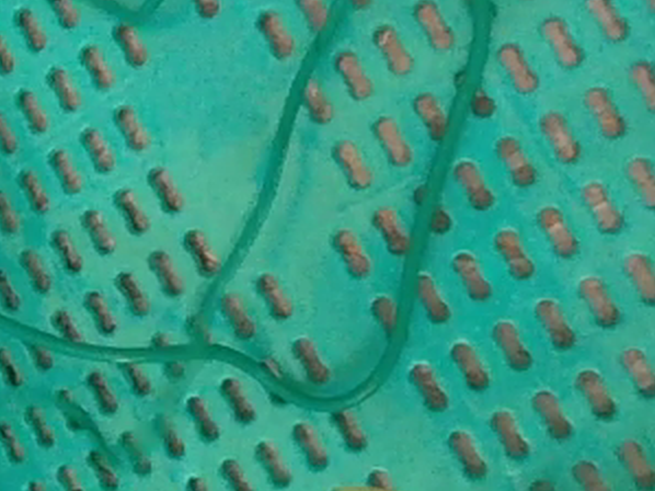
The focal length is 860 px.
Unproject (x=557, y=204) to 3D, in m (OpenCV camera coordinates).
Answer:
(0.043, -0.008, 0.166)

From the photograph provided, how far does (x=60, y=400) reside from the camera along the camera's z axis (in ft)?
0.609

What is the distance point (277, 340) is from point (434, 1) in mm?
74

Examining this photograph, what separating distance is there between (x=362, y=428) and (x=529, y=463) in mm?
32

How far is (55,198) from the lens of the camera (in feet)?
0.593

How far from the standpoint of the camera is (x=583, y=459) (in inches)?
6.73

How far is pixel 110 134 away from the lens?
0.178 m

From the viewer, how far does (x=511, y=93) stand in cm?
16.5

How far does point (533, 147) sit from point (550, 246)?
19 millimetres

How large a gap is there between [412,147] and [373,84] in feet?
0.048

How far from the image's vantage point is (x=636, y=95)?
6.38 inches

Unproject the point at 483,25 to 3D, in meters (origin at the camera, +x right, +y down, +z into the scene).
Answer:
(0.029, -0.041, 0.163)

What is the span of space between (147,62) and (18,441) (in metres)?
0.090

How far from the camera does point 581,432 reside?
17.1cm

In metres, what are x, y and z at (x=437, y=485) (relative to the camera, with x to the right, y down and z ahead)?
(0.021, 0.048, 0.176)

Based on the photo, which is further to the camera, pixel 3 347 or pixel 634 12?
pixel 3 347

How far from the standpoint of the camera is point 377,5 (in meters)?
0.167

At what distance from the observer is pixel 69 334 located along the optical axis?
0.186m

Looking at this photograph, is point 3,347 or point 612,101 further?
point 3,347

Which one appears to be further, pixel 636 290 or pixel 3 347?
pixel 3 347
